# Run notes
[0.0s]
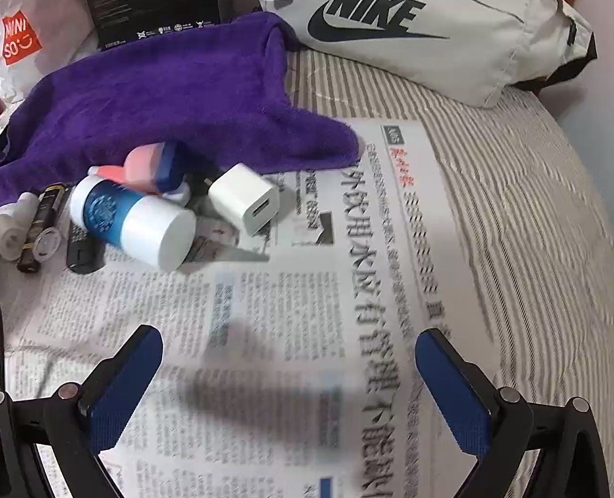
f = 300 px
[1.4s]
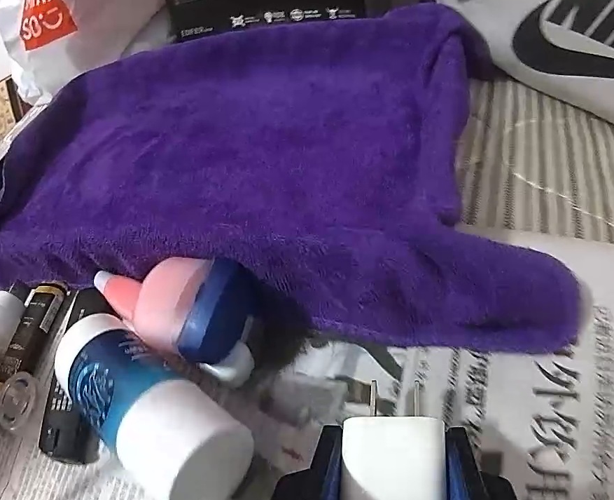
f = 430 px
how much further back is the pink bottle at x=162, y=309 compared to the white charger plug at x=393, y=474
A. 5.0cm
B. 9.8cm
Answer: A
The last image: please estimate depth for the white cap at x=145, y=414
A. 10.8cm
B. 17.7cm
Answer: A
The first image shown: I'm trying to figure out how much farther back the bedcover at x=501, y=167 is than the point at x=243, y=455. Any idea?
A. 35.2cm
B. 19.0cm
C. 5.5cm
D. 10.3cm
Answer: D
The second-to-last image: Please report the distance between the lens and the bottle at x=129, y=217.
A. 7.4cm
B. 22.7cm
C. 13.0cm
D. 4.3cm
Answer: C
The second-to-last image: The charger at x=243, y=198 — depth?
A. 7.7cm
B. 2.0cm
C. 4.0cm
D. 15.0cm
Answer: D
